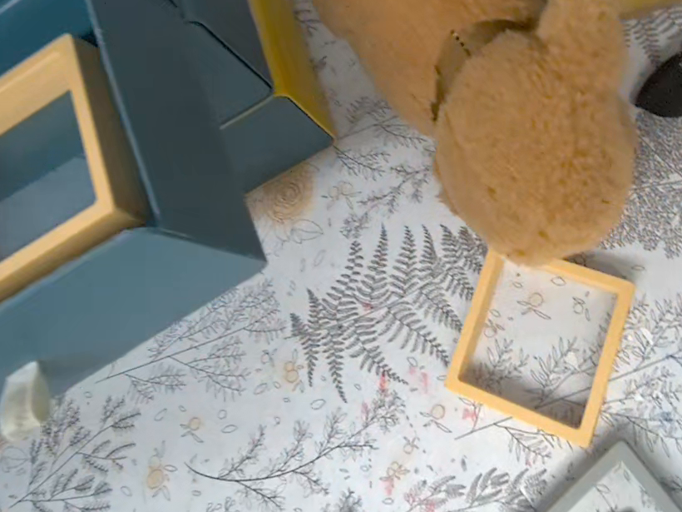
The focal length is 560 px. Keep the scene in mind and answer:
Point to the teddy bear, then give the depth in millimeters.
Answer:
(472, 30), 281 millimeters

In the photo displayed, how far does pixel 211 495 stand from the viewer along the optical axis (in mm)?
413

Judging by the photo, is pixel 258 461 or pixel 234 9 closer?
pixel 234 9

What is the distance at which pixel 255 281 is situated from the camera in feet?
1.424

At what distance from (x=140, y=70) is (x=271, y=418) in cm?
24.0

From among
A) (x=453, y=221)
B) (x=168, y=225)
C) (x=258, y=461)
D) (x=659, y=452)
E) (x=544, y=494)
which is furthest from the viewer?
(x=258, y=461)

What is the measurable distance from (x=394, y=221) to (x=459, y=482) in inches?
6.39

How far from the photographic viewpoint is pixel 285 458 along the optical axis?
0.392 m

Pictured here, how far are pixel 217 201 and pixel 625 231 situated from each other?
9.09 inches

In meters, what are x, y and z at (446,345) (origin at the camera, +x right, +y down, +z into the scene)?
(0.069, 0.053, 0.354)

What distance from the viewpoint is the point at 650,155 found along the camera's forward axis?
0.312 meters

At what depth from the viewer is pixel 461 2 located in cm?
27.5

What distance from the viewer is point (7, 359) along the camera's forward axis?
238 millimetres

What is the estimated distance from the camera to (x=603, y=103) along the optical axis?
23.5 centimetres

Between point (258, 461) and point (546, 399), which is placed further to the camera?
point (258, 461)

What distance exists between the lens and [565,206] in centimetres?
24.7

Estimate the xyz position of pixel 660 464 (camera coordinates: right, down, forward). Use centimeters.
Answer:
(17.5, 10.8, 27.9)

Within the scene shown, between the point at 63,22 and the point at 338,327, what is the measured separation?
0.218 meters
